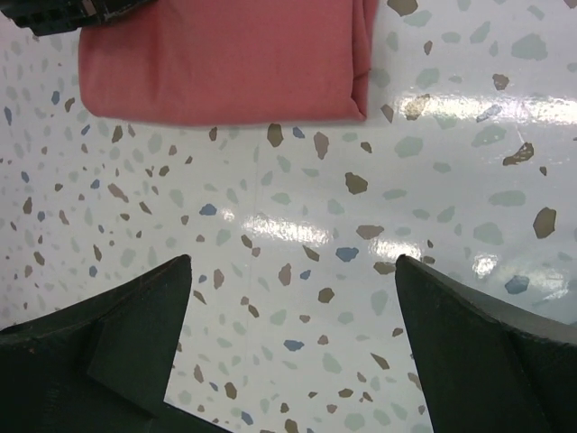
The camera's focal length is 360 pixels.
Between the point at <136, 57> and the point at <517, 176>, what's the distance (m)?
0.306 m
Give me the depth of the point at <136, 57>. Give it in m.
0.295 m
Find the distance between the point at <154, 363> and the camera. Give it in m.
0.110 m
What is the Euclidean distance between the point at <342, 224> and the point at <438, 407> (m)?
0.186 m
